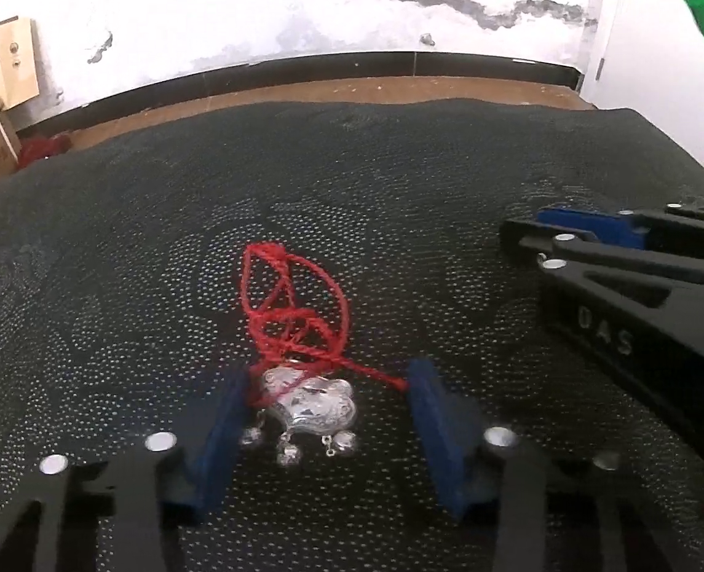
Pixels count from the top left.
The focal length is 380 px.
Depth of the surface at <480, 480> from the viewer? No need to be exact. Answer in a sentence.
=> That's 3 in.
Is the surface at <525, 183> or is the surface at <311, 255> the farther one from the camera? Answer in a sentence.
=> The surface at <525, 183> lies farther out.
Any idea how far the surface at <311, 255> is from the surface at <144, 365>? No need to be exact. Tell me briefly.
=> About 3 in.
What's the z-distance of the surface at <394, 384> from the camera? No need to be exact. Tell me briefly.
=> 5 in or so.
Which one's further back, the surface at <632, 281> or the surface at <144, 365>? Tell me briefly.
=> The surface at <144, 365>.
